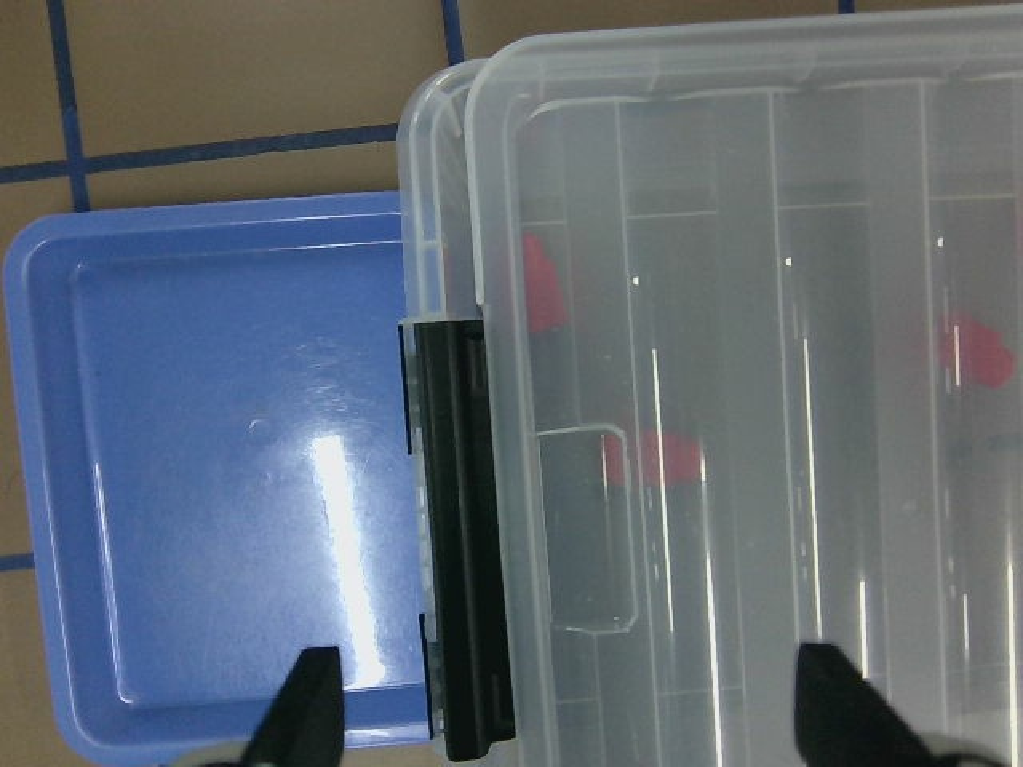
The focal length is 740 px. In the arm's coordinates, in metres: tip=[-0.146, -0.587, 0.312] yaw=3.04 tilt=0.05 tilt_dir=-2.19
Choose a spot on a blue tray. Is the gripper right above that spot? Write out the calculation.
Blue tray: at (203, 350)
Going straight down, the gripper lands at: (522, 449)
Error right in the picture ≈ -0.198 m
Error up in the picture ≈ 0.064 m
Picture right, in the arm's axes = (cos(yaw), sin(yaw)) = (cos(3.04), sin(3.04)) = (-0.995, 0.101)
Picture up, in the arm's axes = (-sin(yaw), cos(yaw)) = (-0.101, -0.995)
Move = error right × picture right + error up × picture up = -0.198 × (-0.995, 0.101) + 0.064 × (-0.101, -0.995) = (0.191, -0.084) m
New position = tip + move = (-0.146, -0.587) + (0.191, -0.084) = (0.045, -0.671) m
Distance to move = √(0.191² + (-0.084)²) = 0.209 m
Lined up (within 0.02 m)? 0.209 ≥ 0.02, so no
